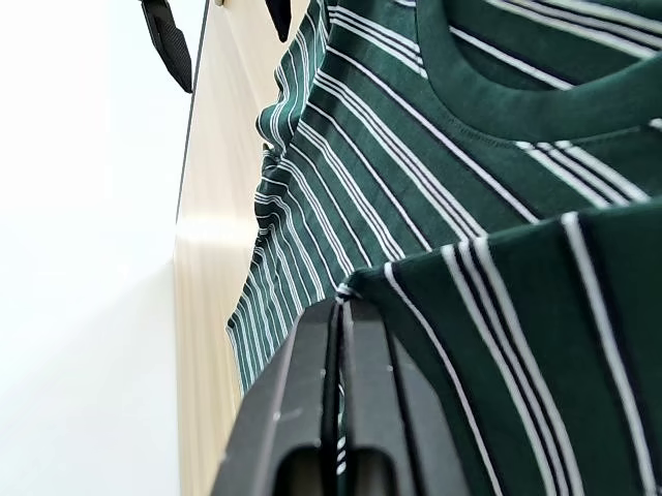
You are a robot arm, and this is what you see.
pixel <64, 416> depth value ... 587mm
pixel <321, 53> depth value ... 219mm
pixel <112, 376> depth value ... 658mm
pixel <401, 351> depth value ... 60mm
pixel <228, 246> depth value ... 414mm
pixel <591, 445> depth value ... 62mm
